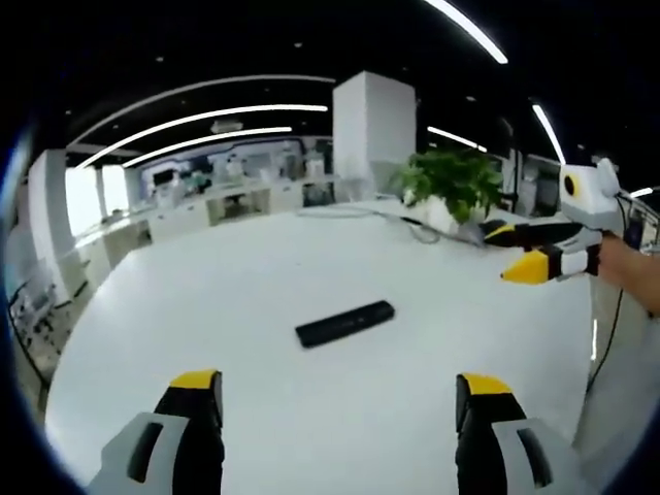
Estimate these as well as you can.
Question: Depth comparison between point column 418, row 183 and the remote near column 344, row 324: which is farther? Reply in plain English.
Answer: Point column 418, row 183 is more distant.

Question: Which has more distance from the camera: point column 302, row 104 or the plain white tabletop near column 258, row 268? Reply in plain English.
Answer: Point column 302, row 104.

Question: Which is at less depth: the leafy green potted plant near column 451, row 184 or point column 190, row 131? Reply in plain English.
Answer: The leafy green potted plant near column 451, row 184.

